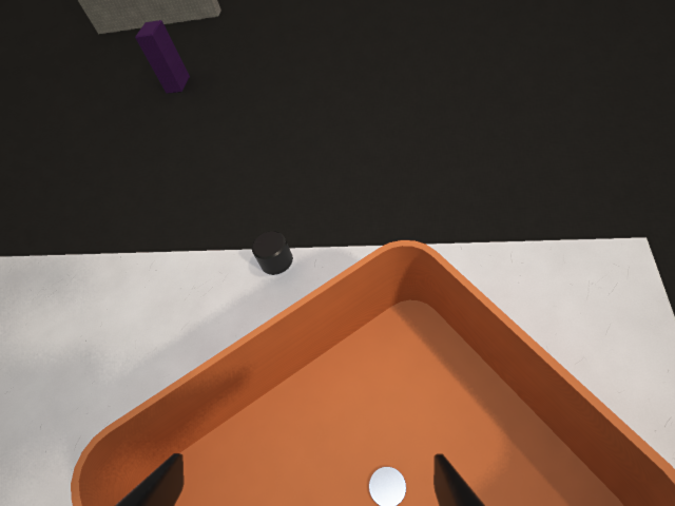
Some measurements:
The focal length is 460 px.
Along the camera's viewing axis, the coin near (387, 486) is 10.7in out.
When the bin near (378, 404) and the cylinder near (272, 252) are compared by camera distance, the farther is the cylinder.
Straight-line distance, the coin near (387, 486) to the cylinder near (272, 252): 7.4in.
From the viewpoint of this photo, the spot at pixel (550, 229) is 44.2in away.
